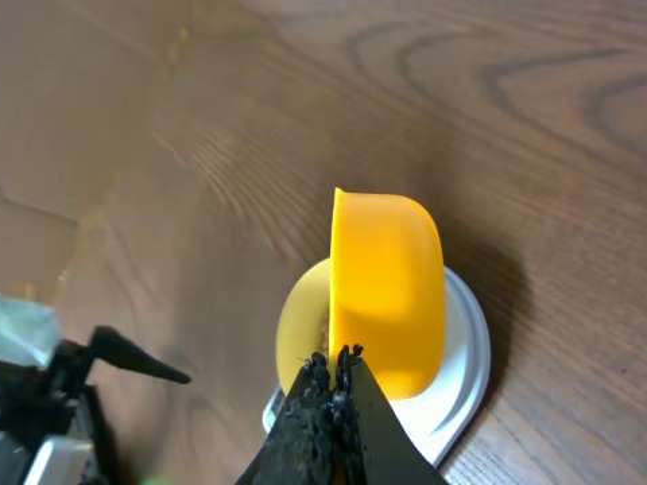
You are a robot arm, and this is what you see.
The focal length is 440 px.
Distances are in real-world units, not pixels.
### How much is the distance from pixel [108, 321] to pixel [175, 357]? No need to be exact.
About 24 centimetres, straight-line.

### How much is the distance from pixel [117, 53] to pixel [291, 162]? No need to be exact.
About 55 centimetres, straight-line.

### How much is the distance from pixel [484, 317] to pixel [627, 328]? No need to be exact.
About 8 centimetres, straight-line.

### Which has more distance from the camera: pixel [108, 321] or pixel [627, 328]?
pixel [108, 321]

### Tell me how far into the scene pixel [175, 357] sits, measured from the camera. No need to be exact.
I'd estimate 58 centimetres.

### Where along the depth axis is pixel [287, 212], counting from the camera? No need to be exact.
That's 51 centimetres.

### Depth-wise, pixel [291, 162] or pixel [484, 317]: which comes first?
Pixel [484, 317].

